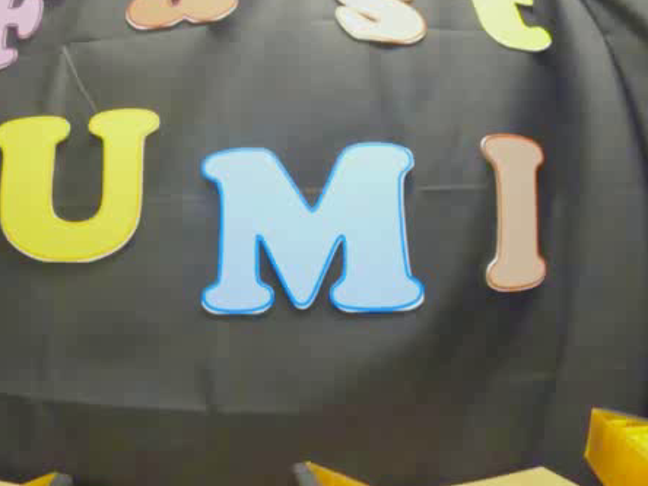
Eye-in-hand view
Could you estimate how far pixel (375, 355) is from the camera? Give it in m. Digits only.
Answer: 0.69
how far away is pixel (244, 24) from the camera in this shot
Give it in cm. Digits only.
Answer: 71
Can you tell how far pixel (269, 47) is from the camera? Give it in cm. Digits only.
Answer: 72
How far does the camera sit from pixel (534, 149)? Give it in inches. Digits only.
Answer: 30
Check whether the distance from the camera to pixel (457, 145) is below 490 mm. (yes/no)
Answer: No.
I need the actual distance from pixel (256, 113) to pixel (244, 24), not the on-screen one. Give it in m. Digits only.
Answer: 0.20
